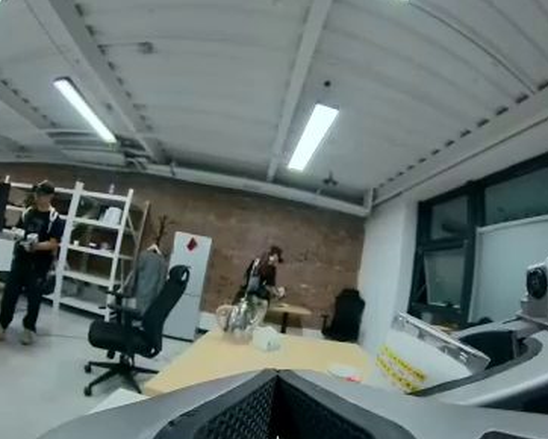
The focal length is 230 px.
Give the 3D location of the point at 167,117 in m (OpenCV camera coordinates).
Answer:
(-1.367, -1.360, 2.777)

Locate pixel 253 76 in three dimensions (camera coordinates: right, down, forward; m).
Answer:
(-0.186, -1.338, 2.012)

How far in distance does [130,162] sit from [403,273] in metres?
4.548

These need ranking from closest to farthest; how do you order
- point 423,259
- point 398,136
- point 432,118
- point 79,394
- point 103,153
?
point 79,394 → point 432,118 → point 398,136 → point 423,259 → point 103,153

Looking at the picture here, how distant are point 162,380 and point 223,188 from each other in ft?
11.543

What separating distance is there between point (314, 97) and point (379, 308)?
285.7 centimetres

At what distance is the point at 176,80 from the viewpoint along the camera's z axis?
214.0 centimetres

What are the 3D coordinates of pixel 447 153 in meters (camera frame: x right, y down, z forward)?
(1.938, -0.804, 2.240)

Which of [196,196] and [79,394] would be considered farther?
[196,196]

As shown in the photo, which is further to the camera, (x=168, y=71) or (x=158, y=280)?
(x=158, y=280)

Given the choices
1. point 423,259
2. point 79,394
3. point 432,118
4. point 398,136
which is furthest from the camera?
point 423,259

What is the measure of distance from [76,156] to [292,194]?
3944 mm

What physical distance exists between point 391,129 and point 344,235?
2.109 m

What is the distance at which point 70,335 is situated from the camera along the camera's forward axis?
6.232ft

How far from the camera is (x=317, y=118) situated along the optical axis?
6.344 feet

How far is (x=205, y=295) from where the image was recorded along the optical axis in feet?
11.297

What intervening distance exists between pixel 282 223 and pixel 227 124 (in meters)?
1.795

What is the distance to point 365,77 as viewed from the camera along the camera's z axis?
1.767 meters

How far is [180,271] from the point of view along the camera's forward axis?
1878mm

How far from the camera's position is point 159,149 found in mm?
3501

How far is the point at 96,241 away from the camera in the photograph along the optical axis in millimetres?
3214

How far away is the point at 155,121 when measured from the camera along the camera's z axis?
289.1cm

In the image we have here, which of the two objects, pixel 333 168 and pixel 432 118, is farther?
pixel 333 168
